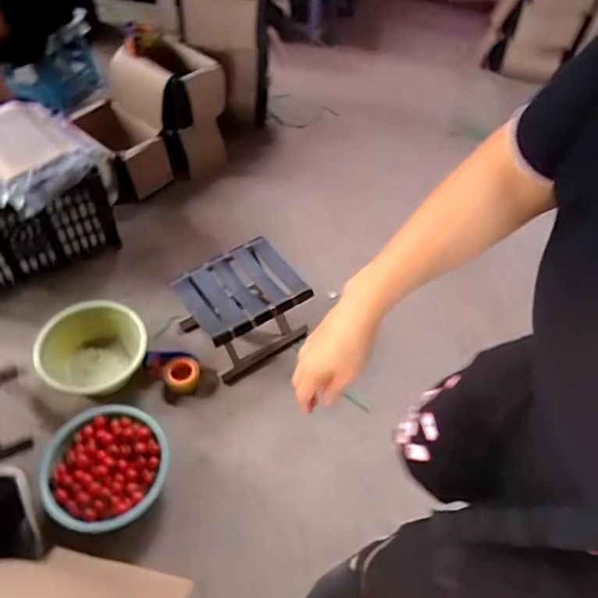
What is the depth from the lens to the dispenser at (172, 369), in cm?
130.1
